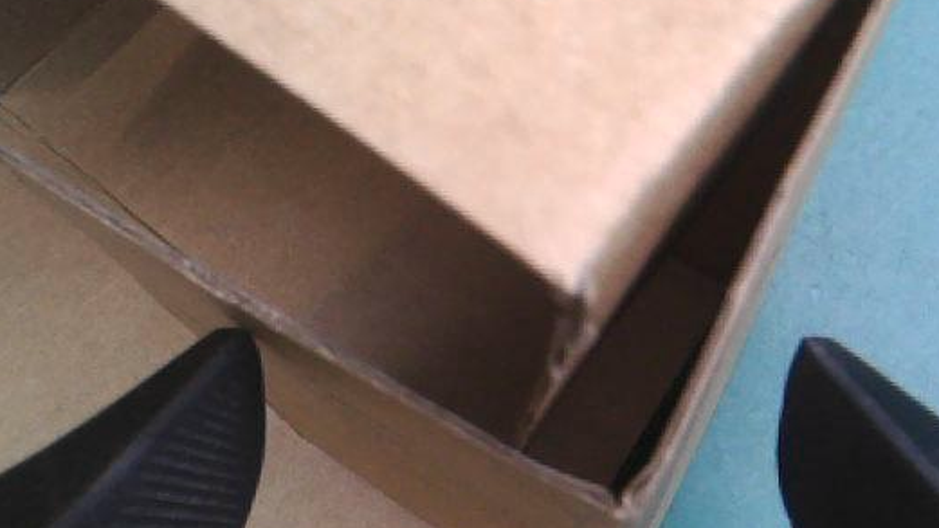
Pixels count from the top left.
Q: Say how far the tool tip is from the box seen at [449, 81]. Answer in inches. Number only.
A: 2.3
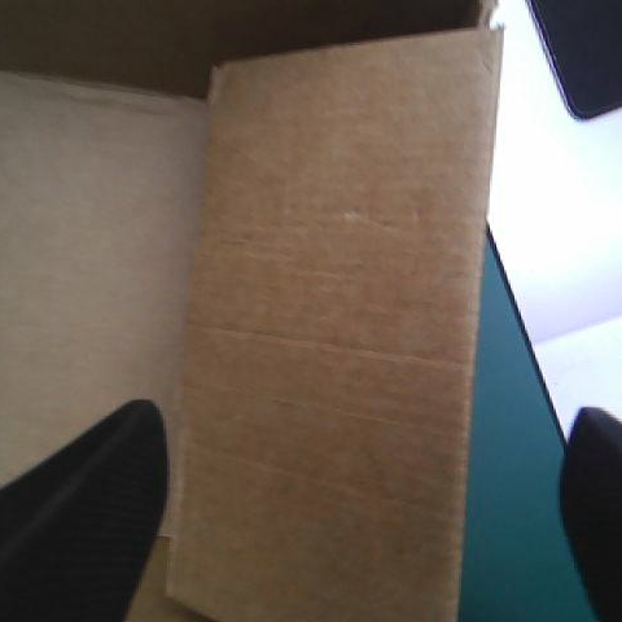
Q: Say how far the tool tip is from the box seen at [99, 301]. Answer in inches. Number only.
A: 7.2
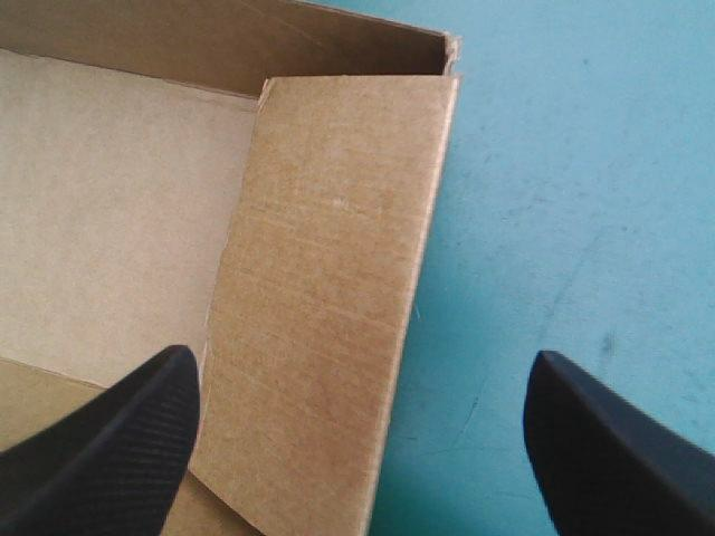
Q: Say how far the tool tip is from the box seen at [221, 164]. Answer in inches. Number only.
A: 8.6
